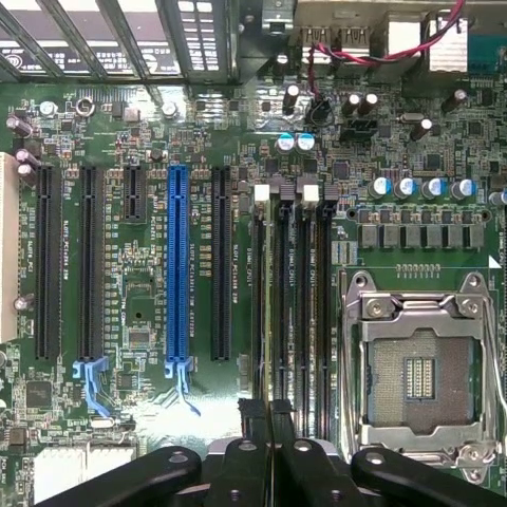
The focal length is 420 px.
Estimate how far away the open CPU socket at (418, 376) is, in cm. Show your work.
Actual size ~ 7.7 cm
Endpoints: (341, 375), (501, 378)
Size in pixels = sqrt((501 - 341)**2 + (378 - 375)**2) = 160 px
Depth = focal length * actual size / size in pixels = 420 * 7.7 / 160 = 20.2 cm
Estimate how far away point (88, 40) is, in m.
0.166
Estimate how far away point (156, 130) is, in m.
0.201
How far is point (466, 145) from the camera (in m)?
0.205
